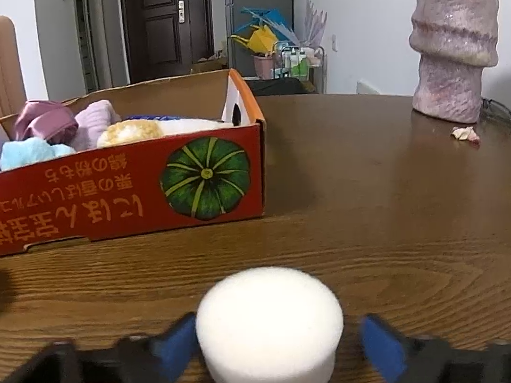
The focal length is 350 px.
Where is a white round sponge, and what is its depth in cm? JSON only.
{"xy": [270, 321], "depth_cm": 12.3}
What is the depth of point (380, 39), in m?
1.09
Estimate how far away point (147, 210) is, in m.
0.22
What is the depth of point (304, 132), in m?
0.40
